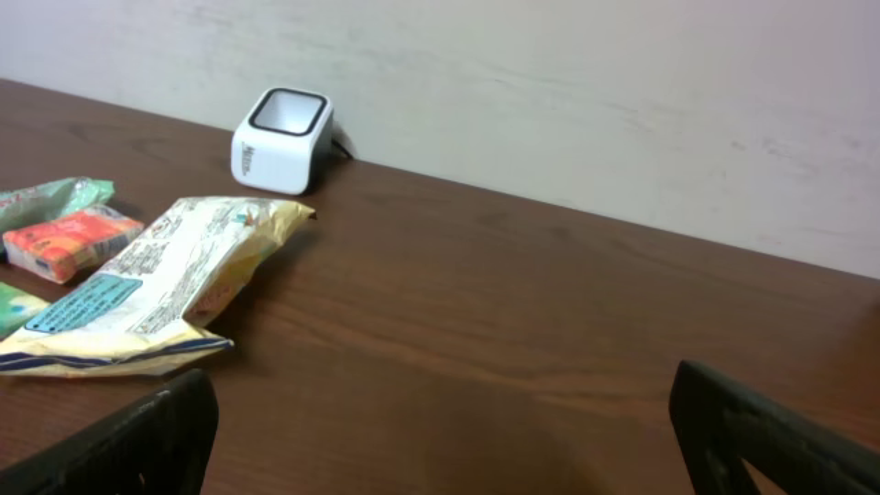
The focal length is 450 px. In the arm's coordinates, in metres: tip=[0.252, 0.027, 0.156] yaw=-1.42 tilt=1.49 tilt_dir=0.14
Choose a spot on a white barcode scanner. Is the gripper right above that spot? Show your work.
White barcode scanner: pixel (282, 138)
Going straight down, the gripper lands: below the picture
Offset right in the picture ≈ -0.159 m
Offset up in the picture ≈ 0.412 m
Picture right, in the arm's axes = (cos(yaw), sin(yaw)) = (cos(-1.42), sin(-1.42)) = (0.150, -0.989)
Picture up, in the arm's axes = (-sin(yaw), cos(yaw)) = (0.989, 0.150)
Move = offset right · picture right + offset up · picture up = -0.159 · (0.150, -0.989) + 0.412 · (0.989, 0.150) = (0.384, 0.219) m
New position = tip + move = (0.252, 0.027) + (0.384, 0.219) = (0.636, 0.246) m
Length of the move = √(0.384² + 0.219²) = 0.442 m
Lined up (within 0.02 m)? 0.442 ≥ 0.02, so no
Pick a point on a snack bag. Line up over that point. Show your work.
Snack bag: pixel (120, 329)
Going straight down, the gripper lands: below the picture
Offset right in the picture ≈ -0.160 m
Offset up in the picture ≈ 0.123 m
Picture right, in the arm's axes = (cos(yaw), sin(yaw)) = (cos(-1.42), sin(-1.42)) = (0.150, -0.989)
Picture up, in the arm's axes = (-sin(yaw), cos(yaw)) = (0.989, 0.150)
Move = offset right · picture right + offset up · picture up = -0.160 · (0.150, -0.989) + 0.123 · (0.989, 0.150) = (0.098, 0.177) m
New position = tip + move = (0.252, 0.027) + (0.098, 0.177) = (0.350, 0.204) m
Length of the move = √(0.098² + 0.177²) = 0.202 m
Lined up to begin with (within 0.02 m)? 0.202 ≥ 0.02, so no
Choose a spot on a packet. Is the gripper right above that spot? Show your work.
Packet: pixel (35, 205)
Going straight down, the gripper lands: below the picture
Offset right in the picture ≈ -0.302 m
Offset up in the picture ≈ 0.249 m
Picture right, in the arm's axes = (cos(yaw), sin(yaw)) = (cos(-1.42), sin(-1.42)) = (0.150, -0.989)
Picture up, in the arm's axes = (-sin(yaw), cos(yaw)) = (0.989, 0.150)
Move = offset right · picture right + offset up · picture up = -0.302 · (0.150, -0.989) + 0.249 · (0.989, 0.150) = (0.201, 0.336) m
New position = tip + move = (0.252, 0.027) + (0.201, 0.336) = (0.453, 0.363) m
Length of the move = √(0.201² + 0.336²) = 0.392 m
Lined up (within 0.02 m)? 0.392 ≥ 0.02, so no
